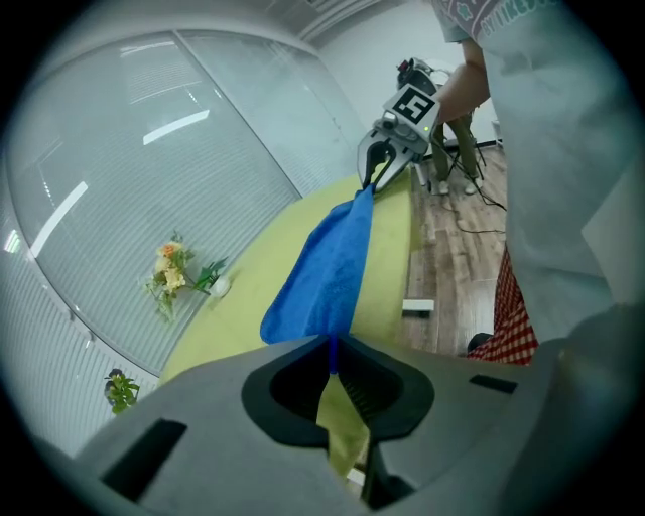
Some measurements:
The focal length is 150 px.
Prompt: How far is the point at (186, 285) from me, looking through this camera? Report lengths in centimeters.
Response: about 40.2cm

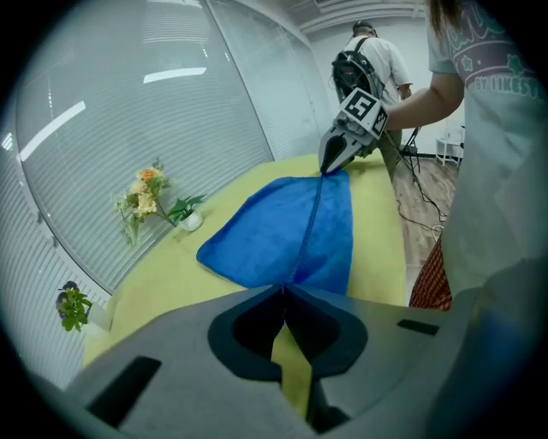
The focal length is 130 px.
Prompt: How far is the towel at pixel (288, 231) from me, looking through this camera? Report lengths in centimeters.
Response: about 19.4cm

